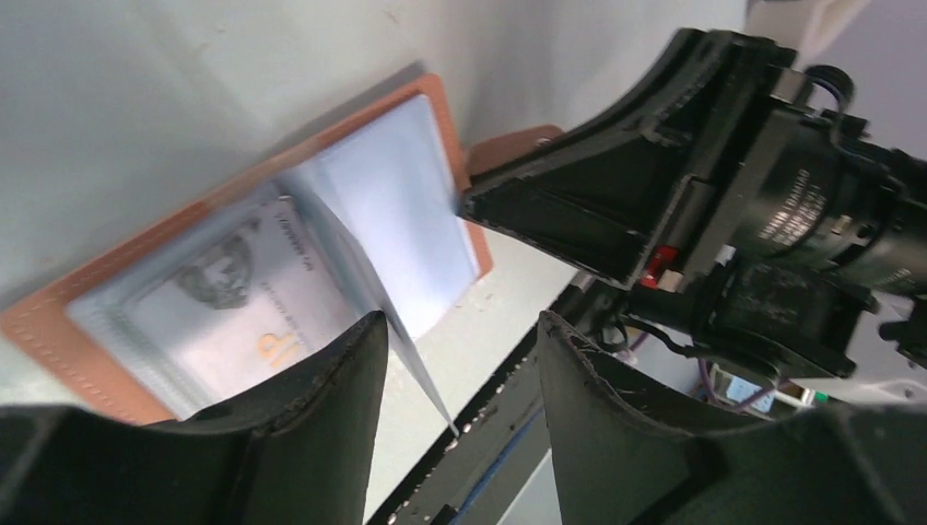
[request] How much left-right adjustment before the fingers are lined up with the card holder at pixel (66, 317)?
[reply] Left 4.3 in
